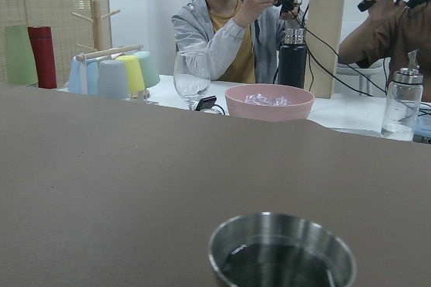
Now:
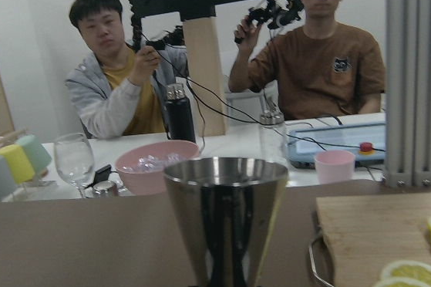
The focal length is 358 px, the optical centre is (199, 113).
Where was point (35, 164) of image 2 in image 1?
[146, 79]
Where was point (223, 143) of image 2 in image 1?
[327, 105]
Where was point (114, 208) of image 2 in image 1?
[231, 125]
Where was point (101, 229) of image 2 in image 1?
[220, 139]
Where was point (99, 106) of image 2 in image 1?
[202, 46]
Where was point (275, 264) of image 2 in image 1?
[425, 205]
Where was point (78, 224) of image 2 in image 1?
[196, 130]
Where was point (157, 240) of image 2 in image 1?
[282, 158]
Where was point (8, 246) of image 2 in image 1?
[131, 134]
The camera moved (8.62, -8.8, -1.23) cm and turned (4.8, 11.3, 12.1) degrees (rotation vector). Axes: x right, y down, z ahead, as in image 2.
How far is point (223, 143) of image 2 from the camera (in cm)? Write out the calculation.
Match in image 1: (327, 105)
Lens distortion: small
With the camera's turn undone = (327, 105) rotated by (-4.8, -11.3, -12.1) degrees = (251, 116)
Shift in x = 251 - 223 = 28 px
Pixels from centre = 251 - 199 = 52 px
Depth = (focal length · move right - pixels from centre · move ahead) / shift = (358 · 8.62 - 52 · (-1.23)) / 28 = (3085.96 - (-63.96)) / 28 = 3149.92 / 28 = 112.5 cm
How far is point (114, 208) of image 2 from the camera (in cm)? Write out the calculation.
Match in image 1: (231, 125)
Lens distortion: small
With the camera's turn undone = (231, 125) rotated by (-4.8, -11.3, -12.1) degrees = (166, 156)
Shift in x = 166 - 114 = 52 px
Pixels from centre = 166 - 199 = -33 px
Depth = (focal length · move right - pixels from centre · move ahead) / shift = (358 · 8.62 - (-33) · (-1.23)) / 52 = (3085.96 - 40.59) / 52 = 3045.37 / 52 = 58.6 cm
